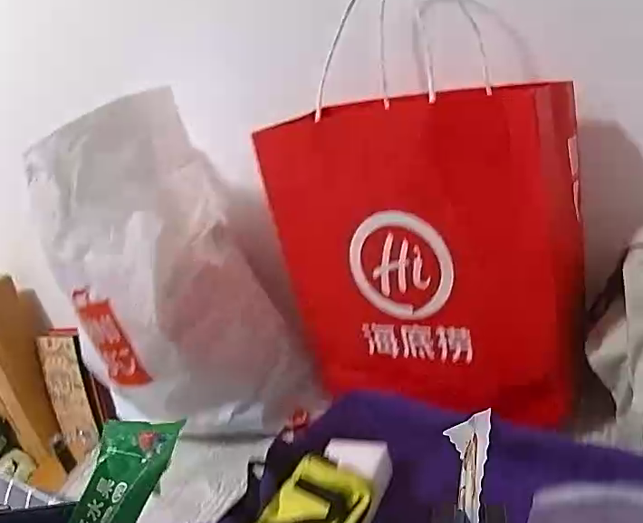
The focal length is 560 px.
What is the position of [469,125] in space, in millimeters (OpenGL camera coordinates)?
(91, 91, -349)

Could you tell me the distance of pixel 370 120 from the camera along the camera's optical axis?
385 mm

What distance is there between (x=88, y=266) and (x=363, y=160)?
259 millimetres

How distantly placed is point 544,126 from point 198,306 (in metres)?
0.312

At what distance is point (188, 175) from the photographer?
0.475 meters

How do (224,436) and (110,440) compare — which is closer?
(110,440)

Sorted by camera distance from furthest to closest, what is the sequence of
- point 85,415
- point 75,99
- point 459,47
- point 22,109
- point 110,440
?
point 85,415
point 22,109
point 75,99
point 459,47
point 110,440

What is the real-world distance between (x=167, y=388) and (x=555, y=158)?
1.245 ft

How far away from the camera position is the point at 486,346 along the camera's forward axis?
0.400 metres

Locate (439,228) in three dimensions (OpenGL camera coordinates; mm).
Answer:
(81, 23, -385)

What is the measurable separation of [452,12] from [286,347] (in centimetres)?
34.0

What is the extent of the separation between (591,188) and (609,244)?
2.08 inches

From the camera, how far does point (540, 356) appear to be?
380 millimetres

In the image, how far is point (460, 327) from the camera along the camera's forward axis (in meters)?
0.406

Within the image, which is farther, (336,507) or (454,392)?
(454,392)

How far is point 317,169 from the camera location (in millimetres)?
424

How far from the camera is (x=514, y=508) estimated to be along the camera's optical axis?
34.9 centimetres

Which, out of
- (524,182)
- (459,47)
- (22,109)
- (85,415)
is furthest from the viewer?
(85,415)

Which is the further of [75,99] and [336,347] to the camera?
[75,99]

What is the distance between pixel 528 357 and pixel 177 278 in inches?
11.54

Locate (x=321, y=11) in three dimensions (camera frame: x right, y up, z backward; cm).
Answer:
(-1.3, 24.4, -50.9)

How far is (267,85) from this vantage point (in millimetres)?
568

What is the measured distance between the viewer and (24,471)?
0.988 metres
